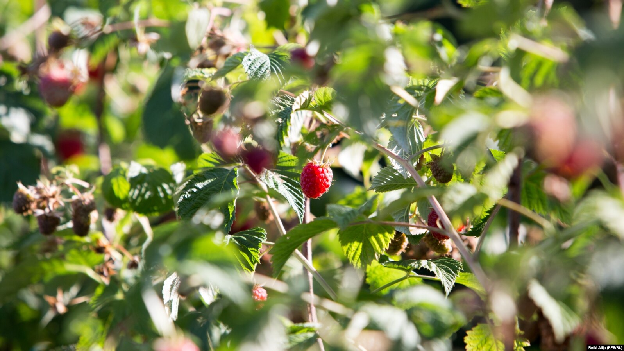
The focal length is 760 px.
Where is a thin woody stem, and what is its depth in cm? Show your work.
Position in the image: (283, 233)
Endpoints: (244, 165), (334, 299)
Apparent span = √((334 - 244)² + (299 - 165)²) = 161 px
Actual span ≈ 8.3 cm
Depth = focal length · actual span / apparent span = 760 · 8.3 / 161 = 39.2 cm
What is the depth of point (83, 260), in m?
0.531
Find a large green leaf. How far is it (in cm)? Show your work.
Position in the image: (435, 267)
Endpoints: (384, 263), (458, 273)
Apparent span = √((458 - 384)² + (273 - 263)²) = 75 px
Actual span ≈ 4.0 cm
Depth = focal length · actual span / apparent span = 760 · 4.0 / 75 = 40.5 cm
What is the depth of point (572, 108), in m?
0.271
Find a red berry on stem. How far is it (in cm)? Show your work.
Position in the image: (315, 179)
Endpoints: (309, 197), (322, 163)
Apparent span = √((322 - 309)² + (197 - 163)²) = 36 px
Actual span ≈ 2.0 cm
Depth = focal length · actual span / apparent span = 760 · 2.0 / 36 = 42.2 cm
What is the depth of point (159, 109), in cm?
51.7
